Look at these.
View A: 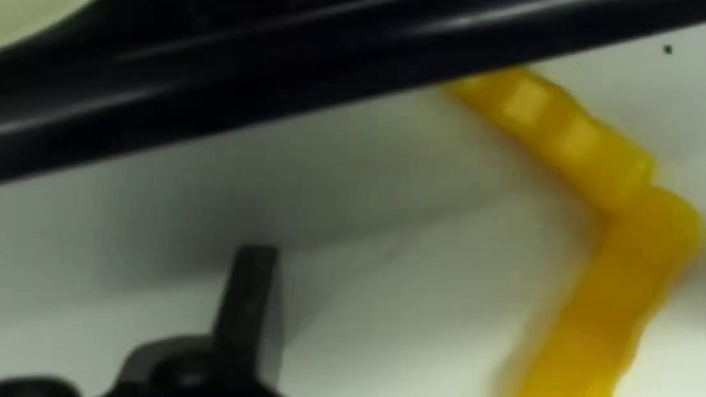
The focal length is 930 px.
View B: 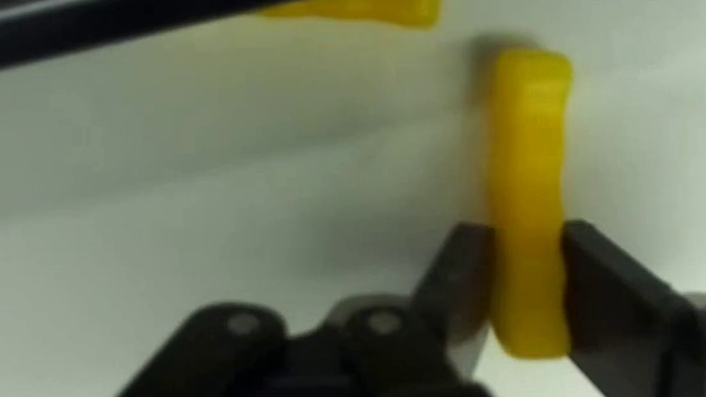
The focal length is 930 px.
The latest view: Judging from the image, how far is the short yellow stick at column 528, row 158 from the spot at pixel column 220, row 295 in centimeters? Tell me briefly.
I'd say 5.9 centimeters.
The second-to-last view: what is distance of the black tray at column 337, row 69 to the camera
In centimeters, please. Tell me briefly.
It's about 12.9 centimeters away.
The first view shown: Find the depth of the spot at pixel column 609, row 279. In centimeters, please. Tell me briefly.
Looks like 15.7 centimeters.
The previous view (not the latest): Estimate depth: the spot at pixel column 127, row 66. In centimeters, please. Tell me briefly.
Roughly 12.7 centimeters.
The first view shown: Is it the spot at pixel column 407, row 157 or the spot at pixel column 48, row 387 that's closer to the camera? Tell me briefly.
It's the spot at pixel column 48, row 387.
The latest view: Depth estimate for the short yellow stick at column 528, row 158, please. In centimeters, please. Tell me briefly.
Depth: 15.7 centimeters.
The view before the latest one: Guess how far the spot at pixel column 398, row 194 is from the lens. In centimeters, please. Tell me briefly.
Close to 16.0 centimeters.
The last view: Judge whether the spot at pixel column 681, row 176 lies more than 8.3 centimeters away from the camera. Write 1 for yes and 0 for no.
1
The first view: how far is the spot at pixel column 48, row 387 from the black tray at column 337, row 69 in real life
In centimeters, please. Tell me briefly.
Best guess: 5.6 centimeters.
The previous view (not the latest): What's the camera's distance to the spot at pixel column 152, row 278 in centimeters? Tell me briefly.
15.9 centimeters from the camera.
